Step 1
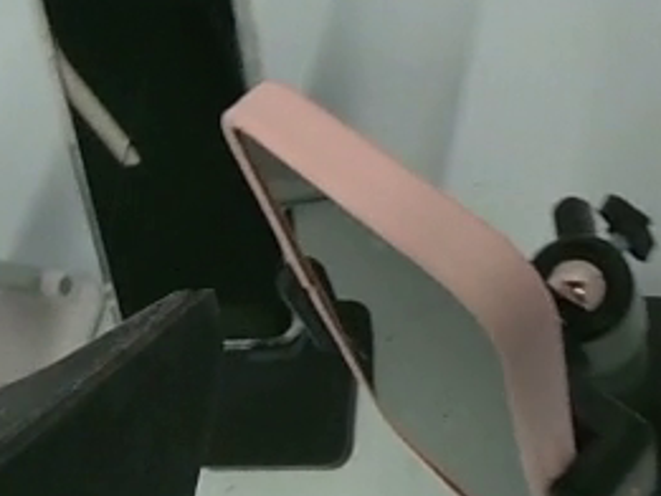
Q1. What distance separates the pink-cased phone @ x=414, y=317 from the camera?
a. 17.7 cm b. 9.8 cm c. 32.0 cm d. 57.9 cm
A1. a.

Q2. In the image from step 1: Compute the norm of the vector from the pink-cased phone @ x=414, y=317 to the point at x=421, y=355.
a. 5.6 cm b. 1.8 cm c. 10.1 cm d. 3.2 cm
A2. b.

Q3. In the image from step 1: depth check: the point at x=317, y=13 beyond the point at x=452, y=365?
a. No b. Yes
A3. b.

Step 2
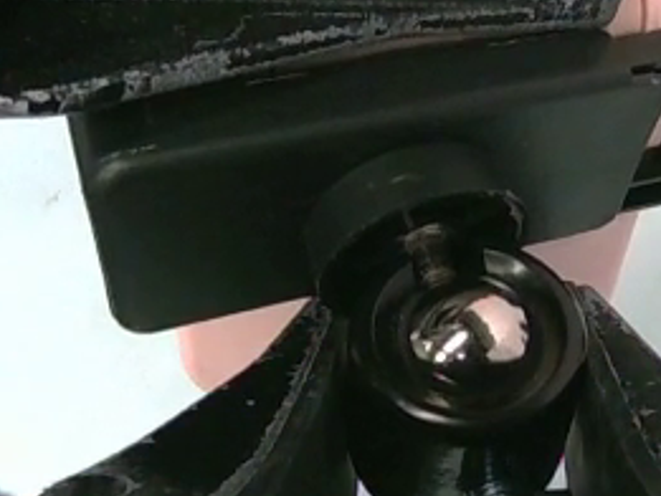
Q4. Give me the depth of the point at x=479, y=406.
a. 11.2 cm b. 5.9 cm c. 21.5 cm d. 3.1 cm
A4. a.

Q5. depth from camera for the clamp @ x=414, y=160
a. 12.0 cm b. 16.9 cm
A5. a.

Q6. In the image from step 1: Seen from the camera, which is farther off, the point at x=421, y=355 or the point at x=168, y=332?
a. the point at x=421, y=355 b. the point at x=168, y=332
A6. a.

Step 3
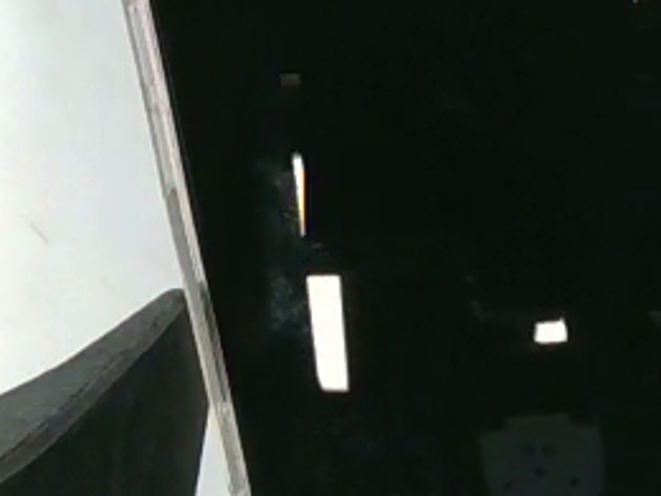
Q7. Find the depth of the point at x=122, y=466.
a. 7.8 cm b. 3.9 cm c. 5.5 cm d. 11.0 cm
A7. d.

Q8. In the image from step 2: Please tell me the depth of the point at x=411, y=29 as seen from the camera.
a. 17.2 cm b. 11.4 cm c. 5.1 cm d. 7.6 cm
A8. b.

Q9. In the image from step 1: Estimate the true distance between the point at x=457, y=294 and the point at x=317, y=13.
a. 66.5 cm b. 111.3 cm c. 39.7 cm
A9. c.

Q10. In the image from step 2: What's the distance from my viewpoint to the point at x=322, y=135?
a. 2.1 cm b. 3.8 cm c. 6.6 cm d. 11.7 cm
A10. d.

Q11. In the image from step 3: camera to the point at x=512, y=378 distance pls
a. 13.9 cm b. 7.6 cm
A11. a.

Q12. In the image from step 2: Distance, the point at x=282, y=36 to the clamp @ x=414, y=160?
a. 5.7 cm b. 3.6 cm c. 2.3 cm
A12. c.

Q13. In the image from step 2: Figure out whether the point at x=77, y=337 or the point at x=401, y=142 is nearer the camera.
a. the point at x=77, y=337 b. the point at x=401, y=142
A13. b.

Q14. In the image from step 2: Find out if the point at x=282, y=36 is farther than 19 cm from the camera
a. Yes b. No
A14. b.

